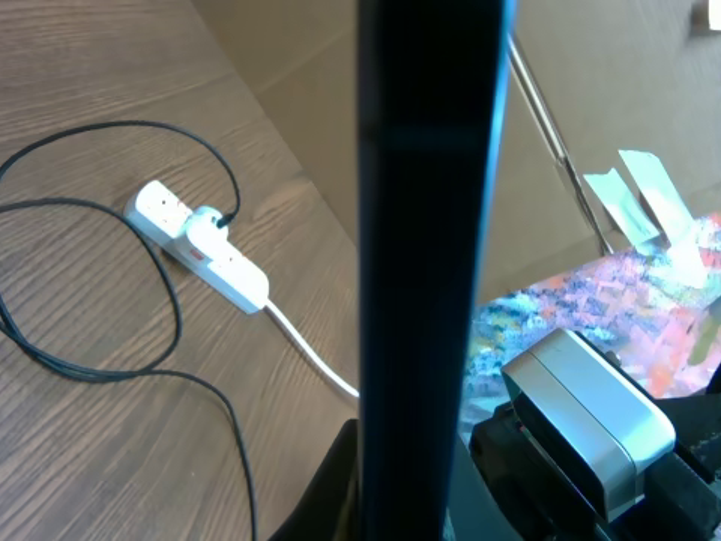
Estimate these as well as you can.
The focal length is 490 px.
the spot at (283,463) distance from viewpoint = 60 cm
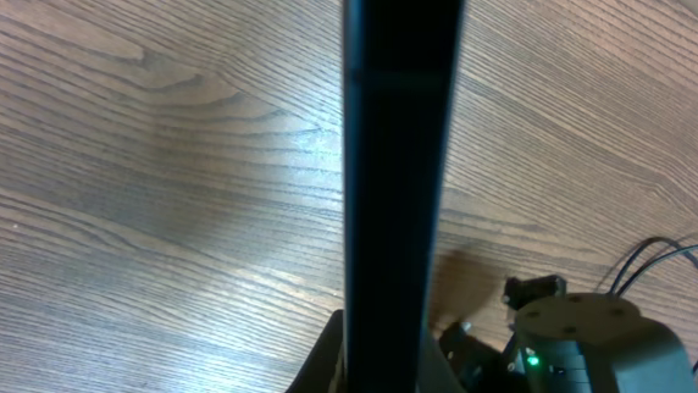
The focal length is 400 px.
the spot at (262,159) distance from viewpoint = 31 cm
